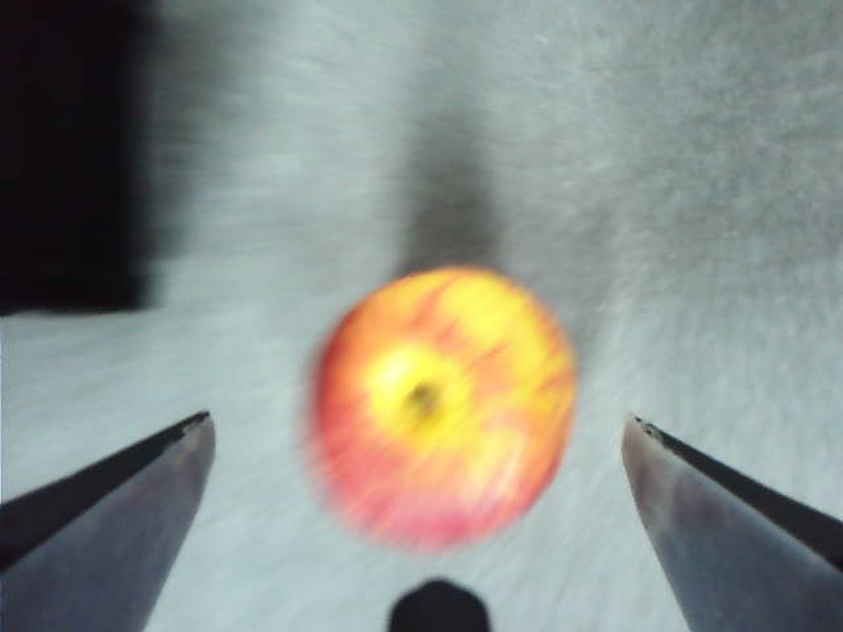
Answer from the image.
TCP centering move for the apple (millimeters) = right by 2, up by 3
forward distance from the gripper tips along the gripper's pointing direction to the apple (millimeters) = 23
